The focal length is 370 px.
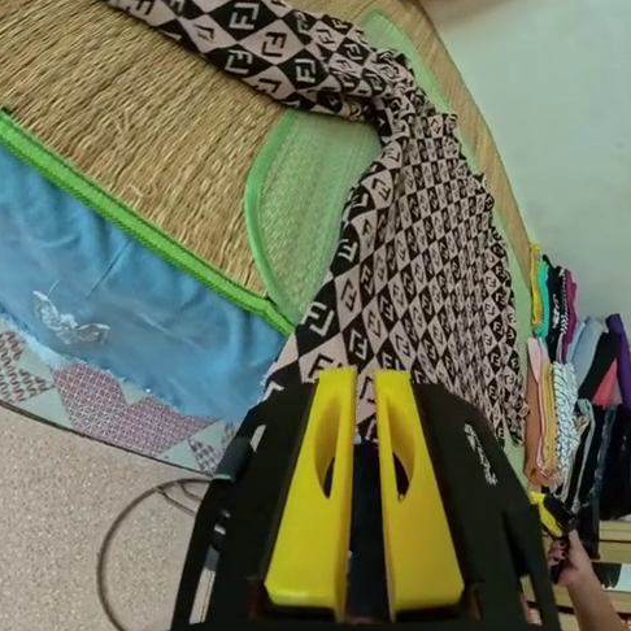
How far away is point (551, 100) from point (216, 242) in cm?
121.2

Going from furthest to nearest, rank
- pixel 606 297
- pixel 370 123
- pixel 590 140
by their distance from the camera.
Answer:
pixel 606 297 → pixel 590 140 → pixel 370 123

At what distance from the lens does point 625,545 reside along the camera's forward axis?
49.21 inches

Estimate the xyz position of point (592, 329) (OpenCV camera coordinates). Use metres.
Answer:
(1.358, 0.012, 1.492)

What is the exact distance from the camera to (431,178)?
62.8 cm

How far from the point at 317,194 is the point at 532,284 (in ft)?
4.22

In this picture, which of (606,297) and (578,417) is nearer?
(578,417)

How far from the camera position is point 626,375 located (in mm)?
1410

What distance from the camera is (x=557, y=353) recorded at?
1280 millimetres

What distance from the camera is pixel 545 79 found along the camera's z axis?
2.875 feet

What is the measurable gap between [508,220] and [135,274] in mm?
1217

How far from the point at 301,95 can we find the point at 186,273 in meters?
0.24

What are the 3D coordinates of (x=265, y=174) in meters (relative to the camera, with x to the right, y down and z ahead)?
(-0.048, -0.132, 0.337)

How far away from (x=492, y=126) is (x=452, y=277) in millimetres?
790

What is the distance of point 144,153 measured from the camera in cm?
24.8

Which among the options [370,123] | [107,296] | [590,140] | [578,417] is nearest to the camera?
[107,296]

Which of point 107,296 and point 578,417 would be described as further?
point 578,417

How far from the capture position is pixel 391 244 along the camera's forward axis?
0.48 m

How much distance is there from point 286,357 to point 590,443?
1603 mm

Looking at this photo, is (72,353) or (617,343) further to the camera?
(617,343)

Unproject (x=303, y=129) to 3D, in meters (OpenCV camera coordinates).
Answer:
(-0.018, -0.210, 0.395)

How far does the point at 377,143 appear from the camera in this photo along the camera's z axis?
0.51m

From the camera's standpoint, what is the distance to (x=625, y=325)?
5.302ft
